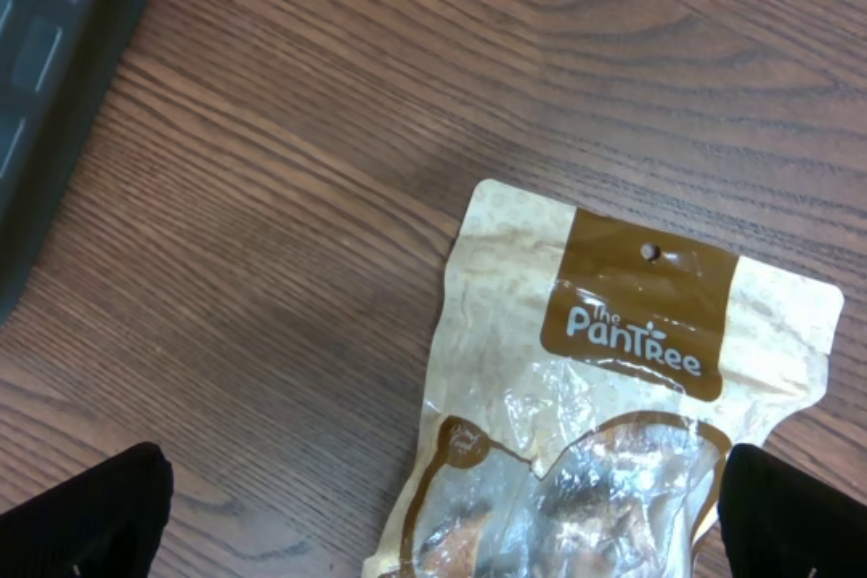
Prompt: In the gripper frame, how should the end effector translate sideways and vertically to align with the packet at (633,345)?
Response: right by 75mm, down by 33mm

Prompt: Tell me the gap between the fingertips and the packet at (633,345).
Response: 127mm

